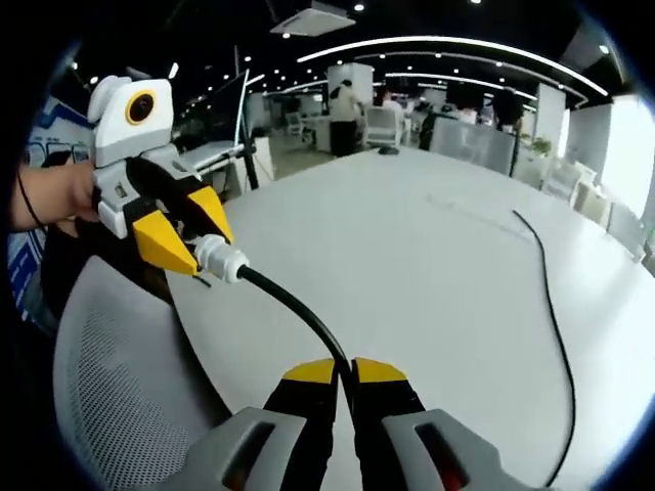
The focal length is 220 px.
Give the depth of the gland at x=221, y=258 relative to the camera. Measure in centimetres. 10.0 centimetres
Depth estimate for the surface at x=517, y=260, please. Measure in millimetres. 311 millimetres
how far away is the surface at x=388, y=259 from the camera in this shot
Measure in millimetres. 341 millimetres
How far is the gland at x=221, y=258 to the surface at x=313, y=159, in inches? 156.1 inches
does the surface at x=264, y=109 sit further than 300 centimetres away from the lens yes
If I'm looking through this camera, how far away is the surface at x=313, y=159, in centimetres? 365.1 centimetres
